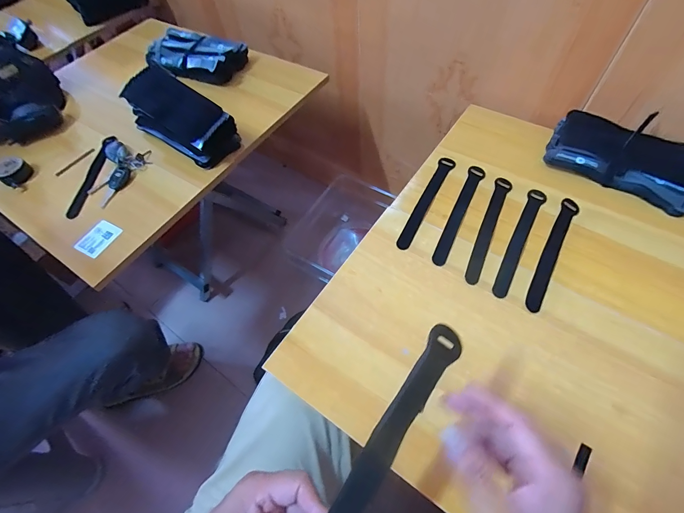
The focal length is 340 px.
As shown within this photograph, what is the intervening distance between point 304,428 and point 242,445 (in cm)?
7.6

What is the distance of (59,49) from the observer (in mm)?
995

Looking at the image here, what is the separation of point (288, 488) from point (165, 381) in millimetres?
765

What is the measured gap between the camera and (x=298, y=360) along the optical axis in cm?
40.6

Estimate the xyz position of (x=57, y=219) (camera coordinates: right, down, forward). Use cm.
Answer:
(-58.6, -7.5, 69.6)

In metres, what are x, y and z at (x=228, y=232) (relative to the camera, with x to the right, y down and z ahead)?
(-0.341, -0.074, 1.018)

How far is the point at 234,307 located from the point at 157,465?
1.409 ft

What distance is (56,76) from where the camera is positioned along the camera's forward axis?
0.809 m

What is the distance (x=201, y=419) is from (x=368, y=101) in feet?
3.100

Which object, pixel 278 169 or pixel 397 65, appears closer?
pixel 397 65

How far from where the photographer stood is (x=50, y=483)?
2.346 feet

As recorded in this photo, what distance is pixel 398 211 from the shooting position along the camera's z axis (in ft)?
1.695

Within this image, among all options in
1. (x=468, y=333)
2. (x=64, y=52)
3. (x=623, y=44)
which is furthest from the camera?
(x=64, y=52)

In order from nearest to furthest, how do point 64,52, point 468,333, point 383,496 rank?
point 468,333, point 383,496, point 64,52

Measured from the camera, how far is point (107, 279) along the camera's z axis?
1.654 feet

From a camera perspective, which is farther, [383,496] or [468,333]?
[383,496]

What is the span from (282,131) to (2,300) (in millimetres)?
832

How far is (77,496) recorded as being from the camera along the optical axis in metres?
0.742

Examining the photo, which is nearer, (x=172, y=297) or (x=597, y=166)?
(x=597, y=166)

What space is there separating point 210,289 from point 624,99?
1036mm

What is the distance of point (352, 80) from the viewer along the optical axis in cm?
82.4

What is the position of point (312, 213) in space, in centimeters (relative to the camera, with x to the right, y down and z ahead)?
(-8.7, -12.6, 98.1)

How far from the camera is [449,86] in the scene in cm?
69.0
